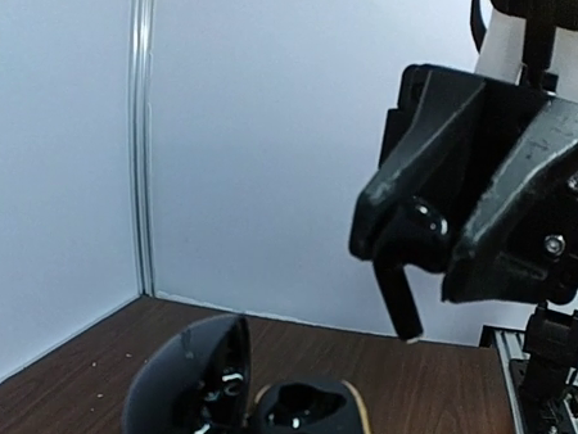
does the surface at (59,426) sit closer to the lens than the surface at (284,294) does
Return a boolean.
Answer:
True
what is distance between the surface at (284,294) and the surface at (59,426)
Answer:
About 19.2 inches.
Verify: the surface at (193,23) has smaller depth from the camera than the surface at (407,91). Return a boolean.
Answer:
False
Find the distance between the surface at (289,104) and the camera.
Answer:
About 29.8 inches.
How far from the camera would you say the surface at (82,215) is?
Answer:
About 28.9 inches.
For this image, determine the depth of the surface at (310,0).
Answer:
About 28.0 inches.
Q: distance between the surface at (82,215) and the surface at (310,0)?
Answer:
About 22.1 inches.
